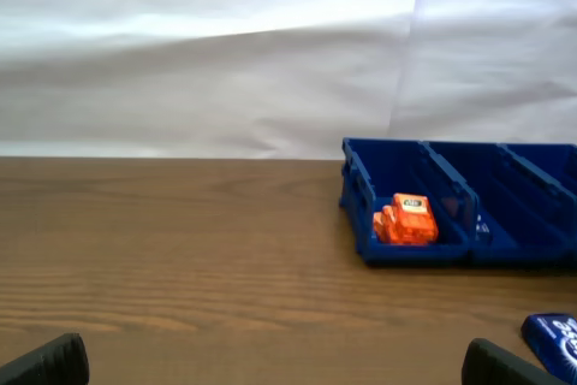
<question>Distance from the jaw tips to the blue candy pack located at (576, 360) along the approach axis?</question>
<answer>14.0cm</answer>
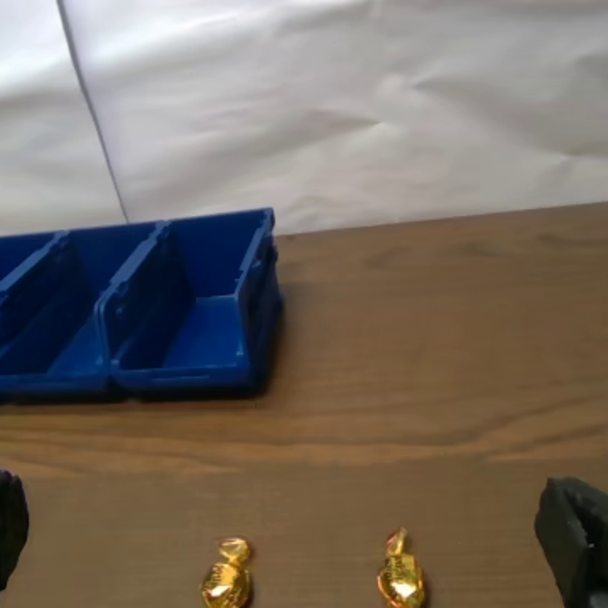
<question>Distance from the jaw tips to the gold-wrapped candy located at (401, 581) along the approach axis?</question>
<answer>8.3cm</answer>
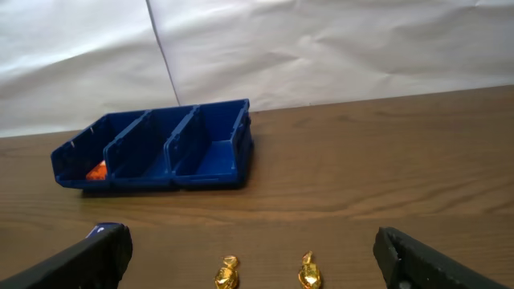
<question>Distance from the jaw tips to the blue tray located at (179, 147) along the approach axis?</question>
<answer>27.0cm</answer>
